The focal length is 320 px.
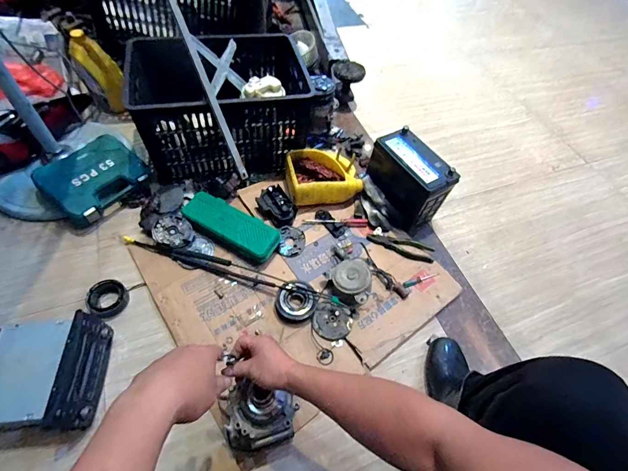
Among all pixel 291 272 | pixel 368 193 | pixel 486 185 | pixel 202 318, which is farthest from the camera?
pixel 486 185

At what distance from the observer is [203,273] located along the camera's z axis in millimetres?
856

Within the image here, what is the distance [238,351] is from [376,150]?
0.688 metres

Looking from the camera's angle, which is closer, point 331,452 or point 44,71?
point 331,452

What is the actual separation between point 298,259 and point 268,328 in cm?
21.0

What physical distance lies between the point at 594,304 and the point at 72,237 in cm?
156.9

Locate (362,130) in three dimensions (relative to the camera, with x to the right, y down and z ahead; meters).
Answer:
(0.187, -0.407, 1.255)

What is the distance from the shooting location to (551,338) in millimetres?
893

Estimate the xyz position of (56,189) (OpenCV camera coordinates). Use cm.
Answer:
(-69.9, -12.5, 87.7)

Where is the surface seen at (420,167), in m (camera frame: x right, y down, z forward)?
(0.296, -0.188, 0.898)

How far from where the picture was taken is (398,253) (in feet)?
3.134

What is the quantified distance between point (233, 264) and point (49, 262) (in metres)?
0.492

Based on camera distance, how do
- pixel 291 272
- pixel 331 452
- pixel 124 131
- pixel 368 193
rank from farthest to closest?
pixel 124 131 → pixel 368 193 → pixel 291 272 → pixel 331 452

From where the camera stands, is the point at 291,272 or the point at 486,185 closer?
the point at 291,272

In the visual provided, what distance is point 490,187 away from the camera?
1257 mm

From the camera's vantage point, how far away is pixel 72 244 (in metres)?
0.890

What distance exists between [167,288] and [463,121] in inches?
51.63

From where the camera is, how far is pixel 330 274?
2.784ft

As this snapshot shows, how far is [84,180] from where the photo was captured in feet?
2.983

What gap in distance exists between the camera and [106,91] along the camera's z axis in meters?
1.123

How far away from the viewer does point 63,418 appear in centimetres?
59.0

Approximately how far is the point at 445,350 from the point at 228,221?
652 mm

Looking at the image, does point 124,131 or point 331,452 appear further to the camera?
point 124,131
